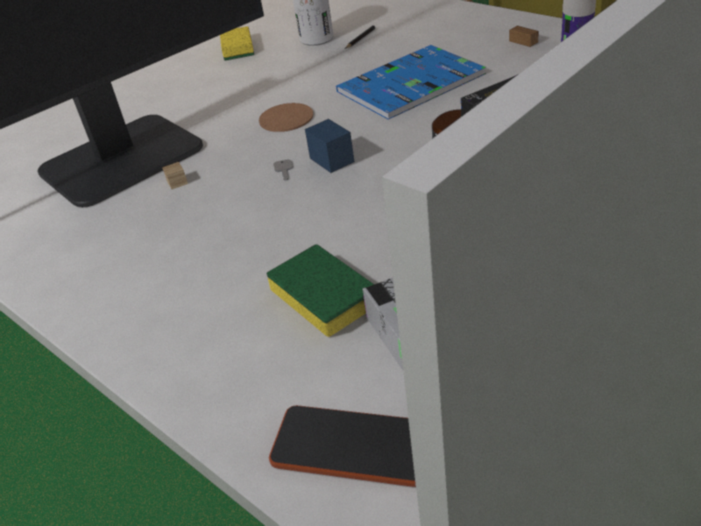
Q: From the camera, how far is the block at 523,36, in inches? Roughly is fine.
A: ~51 inches.
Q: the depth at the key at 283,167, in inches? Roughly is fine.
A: ~42 inches.
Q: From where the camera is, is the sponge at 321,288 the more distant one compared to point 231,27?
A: No.
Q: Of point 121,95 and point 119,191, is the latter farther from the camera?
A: No.
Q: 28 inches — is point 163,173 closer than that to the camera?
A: No.
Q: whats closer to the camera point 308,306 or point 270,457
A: Point 270,457.
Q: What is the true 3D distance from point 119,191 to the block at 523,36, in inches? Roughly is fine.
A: ~29 inches.
